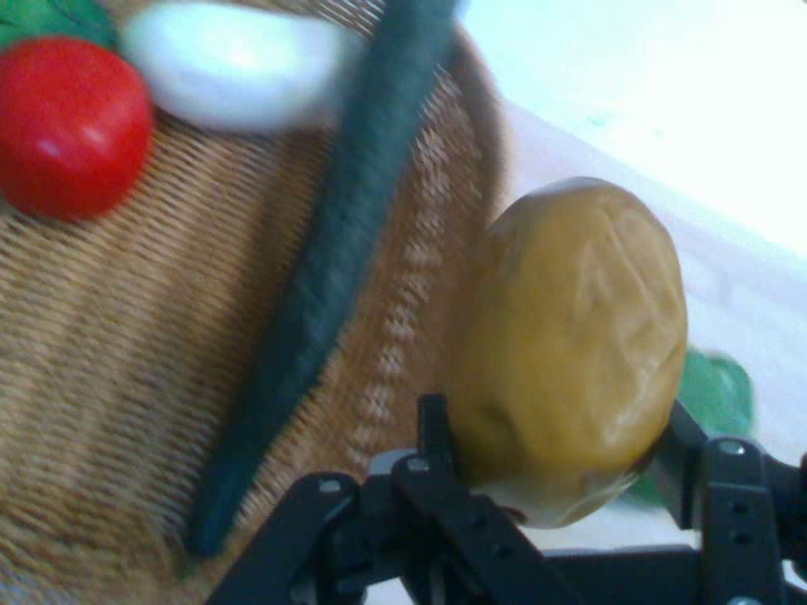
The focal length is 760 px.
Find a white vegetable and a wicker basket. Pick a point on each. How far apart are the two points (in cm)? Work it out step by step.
White vegetable: pixel (241, 62), depth ≈ 35.2 cm
Wicker basket: pixel (114, 380), depth ≈ 33.9 cm
Offset across the image ≈ 15.4 cm
Depth offset = 35.2 − 33.9 = 1.3 cm
Straight-line distance = √(offset across the image² + depth offset²) = √(15.4² + 1.3²) = 15.5 cm
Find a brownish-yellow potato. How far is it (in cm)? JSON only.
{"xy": [574, 339], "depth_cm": 14.5}
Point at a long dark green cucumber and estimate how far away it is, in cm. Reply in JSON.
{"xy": [334, 251], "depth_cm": 33.4}
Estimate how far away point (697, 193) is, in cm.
48.3
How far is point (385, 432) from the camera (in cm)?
35.2
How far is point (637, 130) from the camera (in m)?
0.486
